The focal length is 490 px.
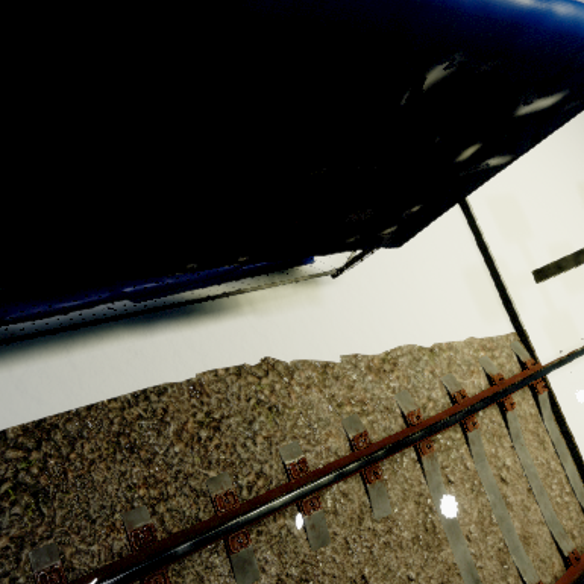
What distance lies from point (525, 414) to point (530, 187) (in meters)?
3.58

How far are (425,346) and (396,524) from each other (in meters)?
1.95

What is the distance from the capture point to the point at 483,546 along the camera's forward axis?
4.69 m

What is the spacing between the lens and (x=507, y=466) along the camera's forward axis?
5.29 m

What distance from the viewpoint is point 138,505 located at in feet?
10.8

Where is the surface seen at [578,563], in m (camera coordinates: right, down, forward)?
(3.15, 3.00, 5.12)

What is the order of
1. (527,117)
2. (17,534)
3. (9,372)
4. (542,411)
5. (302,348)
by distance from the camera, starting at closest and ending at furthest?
(527,117), (17,534), (9,372), (302,348), (542,411)

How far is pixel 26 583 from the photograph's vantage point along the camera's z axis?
2.82 metres

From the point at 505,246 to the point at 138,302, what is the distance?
4937 mm

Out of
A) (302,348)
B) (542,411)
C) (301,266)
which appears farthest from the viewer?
(542,411)

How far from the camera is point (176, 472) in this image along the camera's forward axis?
3521mm

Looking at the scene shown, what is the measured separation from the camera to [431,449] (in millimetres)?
4695

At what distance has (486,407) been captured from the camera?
5120 mm

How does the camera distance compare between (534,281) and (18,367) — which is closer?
(18,367)

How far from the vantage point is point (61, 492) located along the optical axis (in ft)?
10.3

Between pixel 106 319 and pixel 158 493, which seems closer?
pixel 158 493

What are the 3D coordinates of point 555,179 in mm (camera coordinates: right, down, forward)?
(4209, -1744, 7956)

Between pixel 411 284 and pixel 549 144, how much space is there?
14.8 feet

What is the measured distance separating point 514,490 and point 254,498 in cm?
321

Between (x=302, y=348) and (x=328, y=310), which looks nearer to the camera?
(x=302, y=348)

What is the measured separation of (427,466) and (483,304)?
8.00 feet

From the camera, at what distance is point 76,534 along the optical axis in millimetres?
3050

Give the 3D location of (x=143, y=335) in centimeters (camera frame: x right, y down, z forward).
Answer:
(-121, 38, 392)
